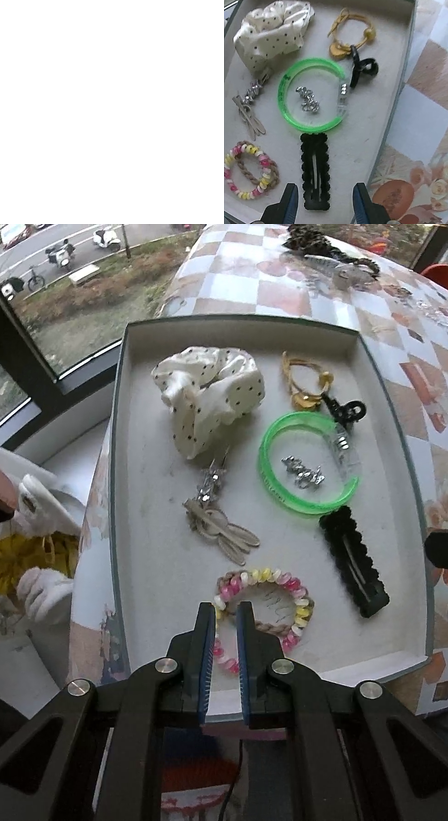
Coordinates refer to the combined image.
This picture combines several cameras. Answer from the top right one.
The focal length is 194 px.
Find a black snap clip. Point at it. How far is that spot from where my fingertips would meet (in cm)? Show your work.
Where the fingertips would meet: at (326, 193), depth ≈ 12.9 cm
Black snap clip: at (315, 171), depth ≈ 19.8 cm
Ahead = object depth − fingertip depth = 19.8 − 12.9 = 6.9 cm
Right of the fingertips ≈ -1.0 cm
Down from the fingertips ≈ -0.5 cm
Total distance = √(ahead² + right² + down²) = √(6.9² + (-1.0)² + (-0.5)²) = 7.0 cm
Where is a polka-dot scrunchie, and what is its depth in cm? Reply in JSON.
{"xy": [273, 33], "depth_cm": 15.9}
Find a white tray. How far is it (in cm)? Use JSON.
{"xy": [396, 29], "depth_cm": 18.1}
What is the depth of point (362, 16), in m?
0.186
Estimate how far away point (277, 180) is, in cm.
21.0
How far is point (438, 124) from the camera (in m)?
0.178
